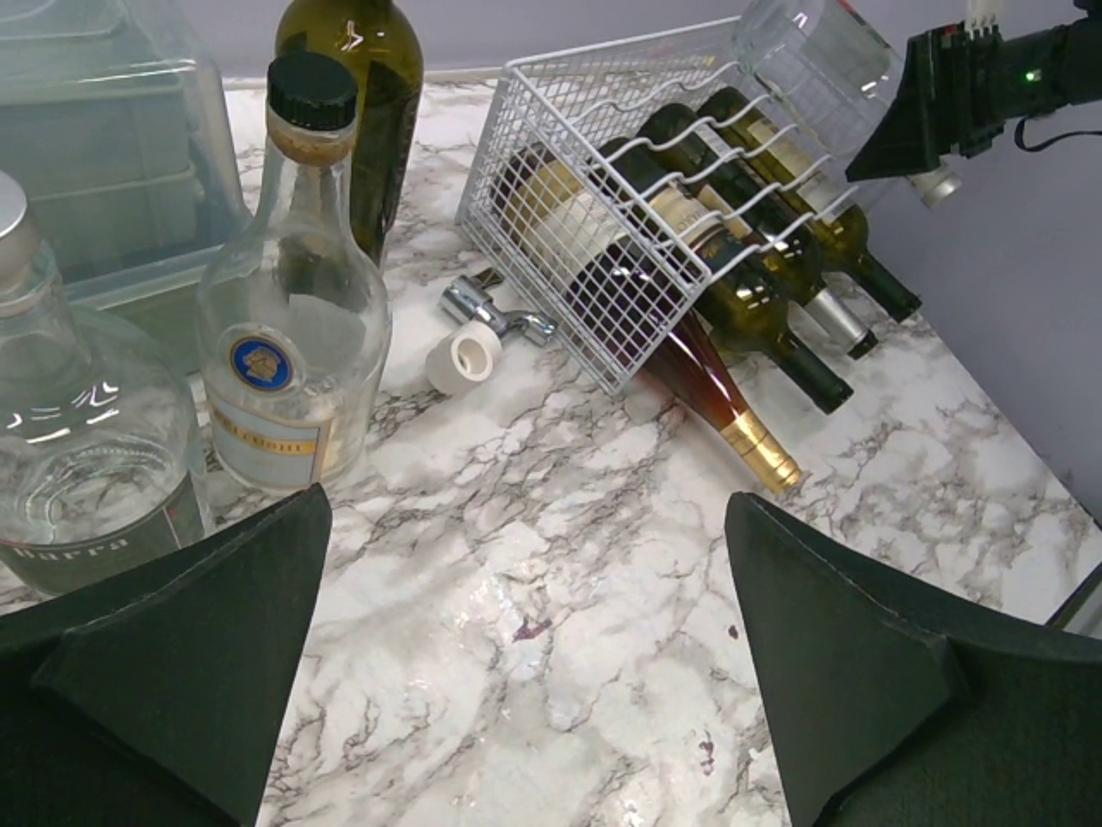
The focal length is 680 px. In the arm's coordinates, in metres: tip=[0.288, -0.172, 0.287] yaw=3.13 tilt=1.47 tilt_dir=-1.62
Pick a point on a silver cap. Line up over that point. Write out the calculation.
Silver cap: at (21, 240)
Spot straight below the gripper: (372, 721)
Gap right in the image ≈ -0.132 m
Gap up in the image ≈ 0.071 m
Image right, in the arm's axes = (cos(yaw), sin(yaw)) = (cos(3.13), sin(3.13)) = (-1.000, 0.012)
Image up, in the arm's axes = (-sin(yaw), cos(yaw)) = (-0.012, -1.000)
Move = gap right · image right + gap up · image up = -0.132 · (-1.000, 0.012) + 0.071 · (-0.012, -1.000) = (0.131, -0.073) m
Target = tip + move = (0.288, -0.172) + (0.131, -0.073) = (0.419, -0.245) m
Length of the move = √(0.131² + (-0.073)²) = 0.150 m
Lined up to begin with (within 0.02 m)? 0.150 ≥ 0.02, so no
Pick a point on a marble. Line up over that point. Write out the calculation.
Marble: at (526, 659)
Spot straight below the gripper: (372, 721)
Gap right in the image ≈ 0.087 m
Gap up in the image ≈ 0.040 m
Image right, in the arm's axes = (cos(yaw), sin(yaw)) = (cos(3.13), sin(3.13)) = (-1.000, 0.012)
Image up, in the arm's axes = (-sin(yaw), cos(yaw)) = (-0.012, -1.000)
Move = gap right · image right + gap up · image up = 0.087 · (-1.000, 0.012) + 0.040 · (-0.012, -1.000) = (-0.087, -0.039) m
Target = tip + move = (0.288, -0.172) + (-0.087, -0.039) = (0.201, -0.211) m
Length of the move = √((-0.087)² + (-0.039)²) = 0.095 m
Lined up to begin with (within 0.02 m)? 0.095 ≥ 0.02, so no
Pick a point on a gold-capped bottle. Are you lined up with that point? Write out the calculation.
Gold-capped bottle: at (369, 35)
Spot straight below the gripper: (372, 721)
Gap right in the image ≈ -0.067 m
Gap up in the image ≈ 0.267 m
Image right, in the arm's axes = (cos(yaw), sin(yaw)) = (cos(3.13), sin(3.13)) = (-1.000, 0.012)
Image up, in the arm's axes = (-sin(yaw), cos(yaw)) = (-0.012, -1.000)
Move = gap right · image right + gap up · image up = -0.067 · (-1.000, 0.012) + 0.267 · (-0.012, -1.000) = (0.064, -0.268) m
Target = tip + move = (0.288, -0.172) + (0.064, -0.268) = (0.352, -0.440) m
Length of the move = √(0.064² + (-0.268)²) = 0.276 m
Lined up (within 0.02 m)? 0.276 ≥ 0.02, so no
